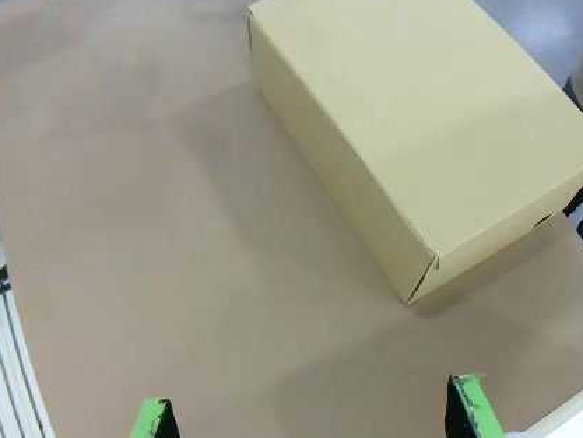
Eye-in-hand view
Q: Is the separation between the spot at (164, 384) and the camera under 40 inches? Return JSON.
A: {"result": true}
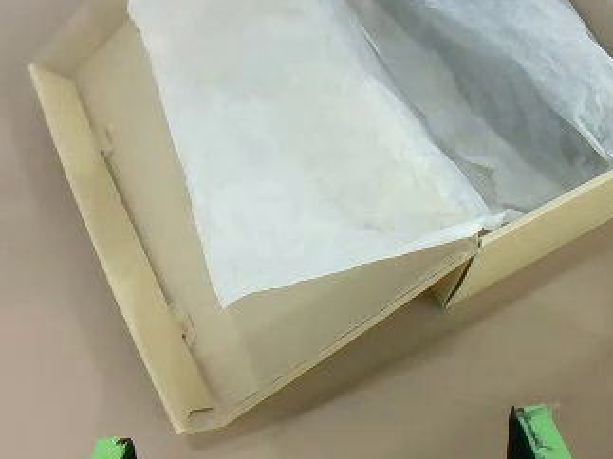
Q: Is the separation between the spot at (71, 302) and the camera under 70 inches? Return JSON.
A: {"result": true}
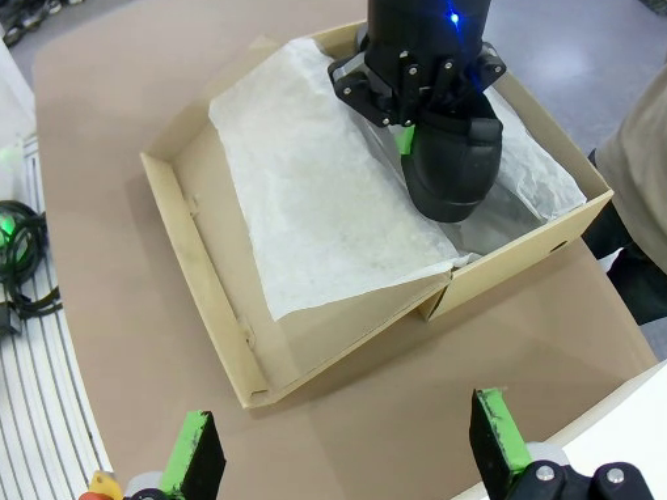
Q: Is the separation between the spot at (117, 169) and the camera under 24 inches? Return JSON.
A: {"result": false}
